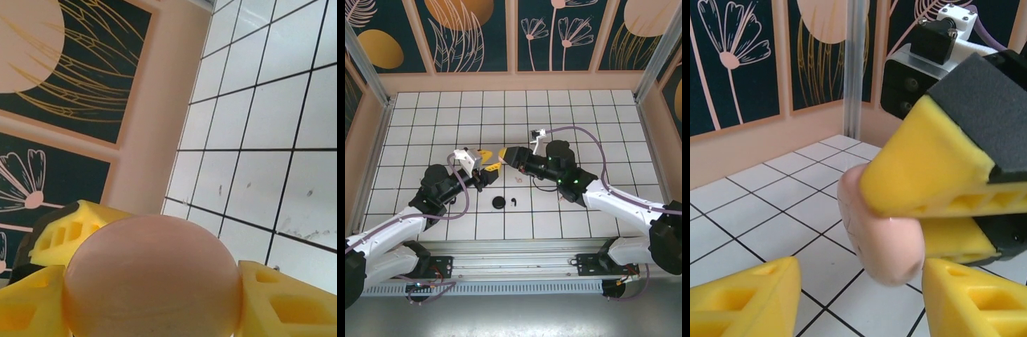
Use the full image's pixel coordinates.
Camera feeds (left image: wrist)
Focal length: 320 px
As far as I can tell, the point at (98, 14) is 0.662 m from the camera.
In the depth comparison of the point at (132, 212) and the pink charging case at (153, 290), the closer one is the pink charging case at (153, 290).
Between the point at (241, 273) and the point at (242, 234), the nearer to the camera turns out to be the point at (241, 273).
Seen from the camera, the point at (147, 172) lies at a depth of 0.716 m.
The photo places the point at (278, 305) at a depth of 0.071 m.
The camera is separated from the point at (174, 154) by 0.680 m.
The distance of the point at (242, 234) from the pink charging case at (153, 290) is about 0.373 m.
